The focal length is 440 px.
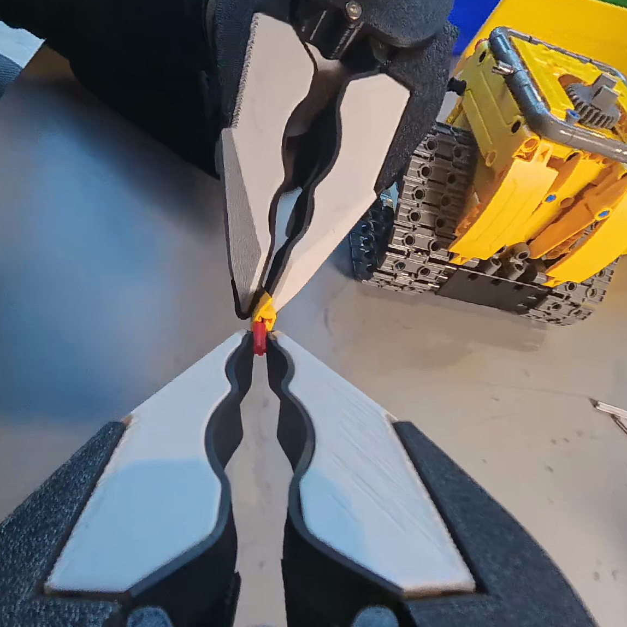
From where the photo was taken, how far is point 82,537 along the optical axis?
6.2 cm

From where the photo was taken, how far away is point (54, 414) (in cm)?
16.8

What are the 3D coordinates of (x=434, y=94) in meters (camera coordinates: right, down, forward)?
(0.044, -0.082, 0.190)

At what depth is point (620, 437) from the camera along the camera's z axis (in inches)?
11.31

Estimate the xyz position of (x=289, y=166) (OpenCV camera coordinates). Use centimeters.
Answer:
(-1.4, -7.2, 23.6)

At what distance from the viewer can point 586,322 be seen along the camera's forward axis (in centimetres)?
35.0

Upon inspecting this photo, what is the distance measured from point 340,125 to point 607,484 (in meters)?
0.24

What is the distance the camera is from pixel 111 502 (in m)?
0.07

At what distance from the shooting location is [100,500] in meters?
0.07

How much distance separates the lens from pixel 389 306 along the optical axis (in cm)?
28.4

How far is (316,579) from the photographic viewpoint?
67 mm

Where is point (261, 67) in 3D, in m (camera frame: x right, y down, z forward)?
(-0.020, -0.083, 0.166)

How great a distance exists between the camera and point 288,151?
0.23 meters
